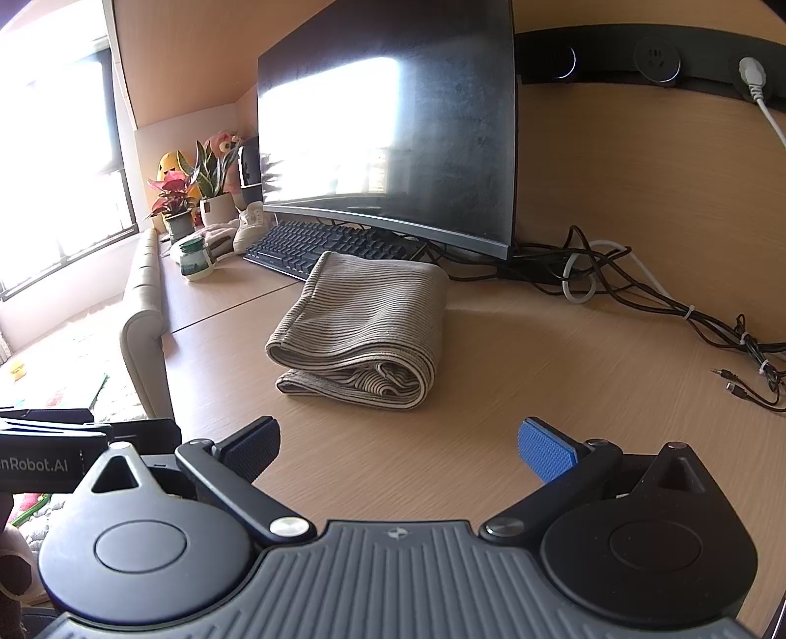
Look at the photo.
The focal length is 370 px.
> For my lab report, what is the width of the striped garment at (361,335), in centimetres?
14.9 cm.
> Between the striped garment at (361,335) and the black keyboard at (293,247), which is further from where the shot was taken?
The black keyboard.
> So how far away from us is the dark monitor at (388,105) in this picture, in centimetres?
40.8 cm.
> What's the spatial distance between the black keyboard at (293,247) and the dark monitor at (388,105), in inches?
13.0 in.
